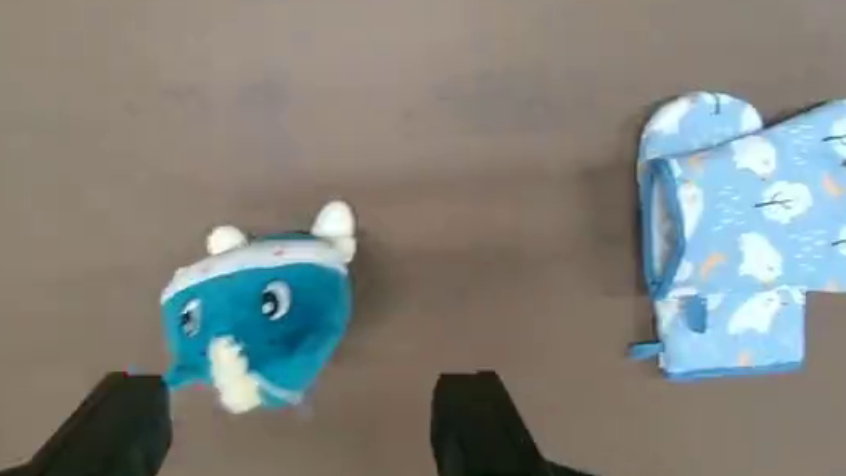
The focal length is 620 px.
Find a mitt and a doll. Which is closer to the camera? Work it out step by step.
Mitt: at (743, 242), depth ≈ 52.7 cm
Doll: at (258, 306), depth ≈ 41.5 cm
Depths: 41.5 < 52.7
Closer: doll
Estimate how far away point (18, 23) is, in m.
0.560
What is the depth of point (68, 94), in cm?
56.9
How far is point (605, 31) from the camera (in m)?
0.545
